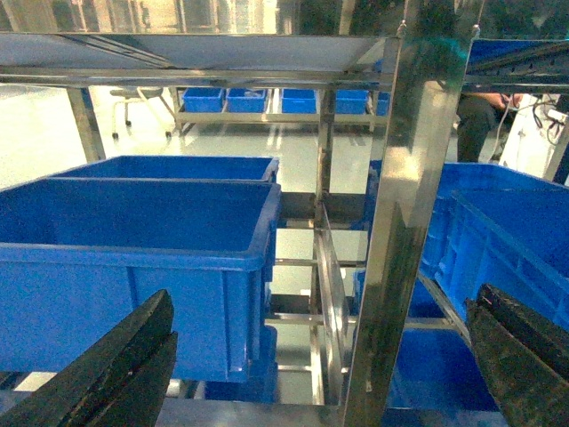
Verify: the large blue crate at (133, 258) has smaller depth from the camera than the spot at (99, 366). (yes/no) -> No
How do the spot at (89, 149) and the spot at (345, 395) compare, which is closer to the camera? -> The spot at (345, 395)
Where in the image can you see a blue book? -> I can't answer that: there isn't a blue book in the photo.
